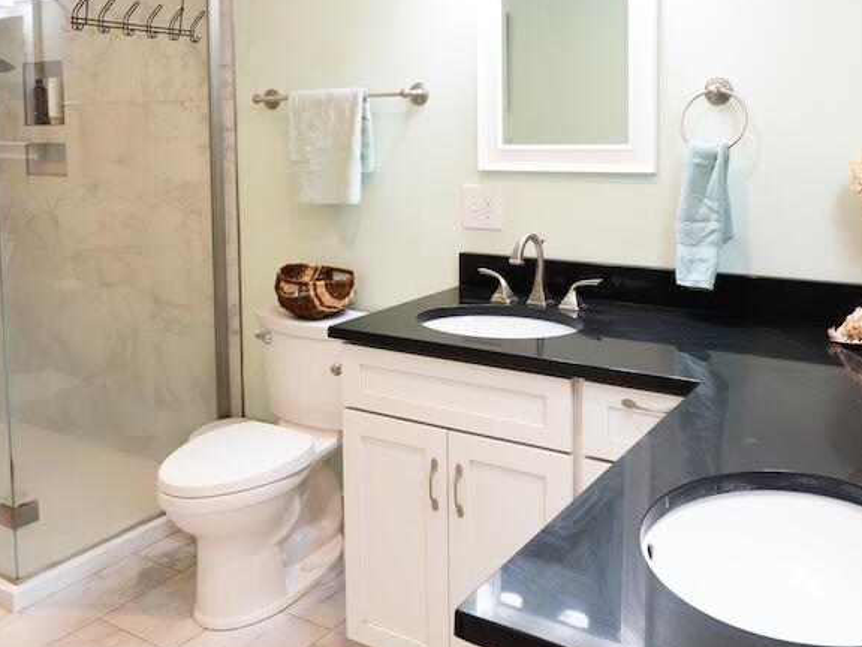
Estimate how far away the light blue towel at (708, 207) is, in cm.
213.2
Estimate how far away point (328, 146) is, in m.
2.750
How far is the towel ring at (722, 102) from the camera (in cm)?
215.6
